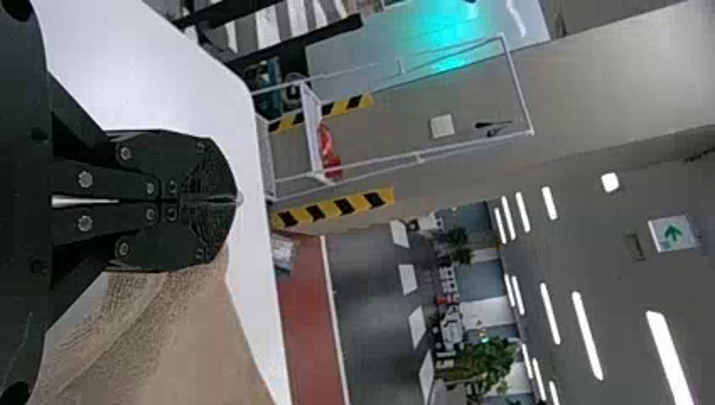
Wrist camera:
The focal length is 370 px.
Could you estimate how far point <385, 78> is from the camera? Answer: About 2.277 m.
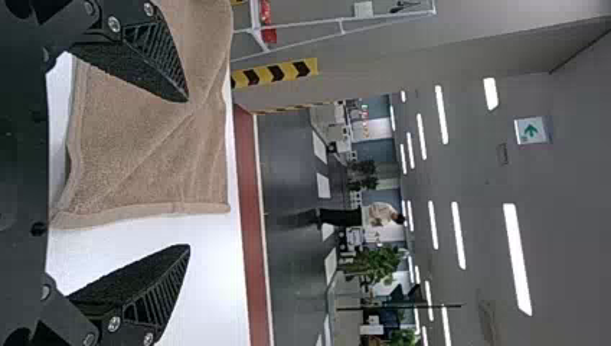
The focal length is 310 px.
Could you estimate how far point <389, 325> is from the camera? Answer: About 10.071 m.
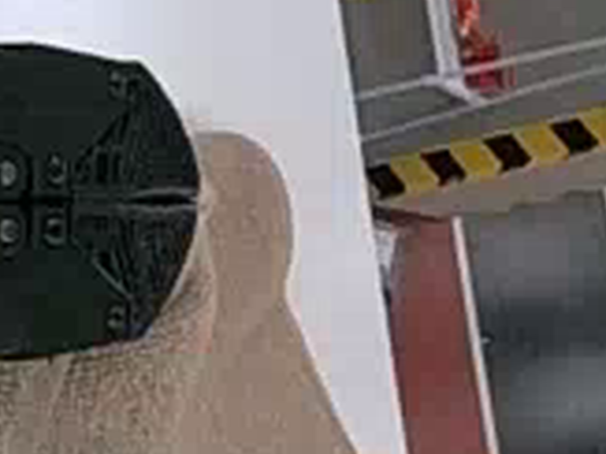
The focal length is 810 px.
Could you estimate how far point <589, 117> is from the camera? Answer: About 1.996 m.
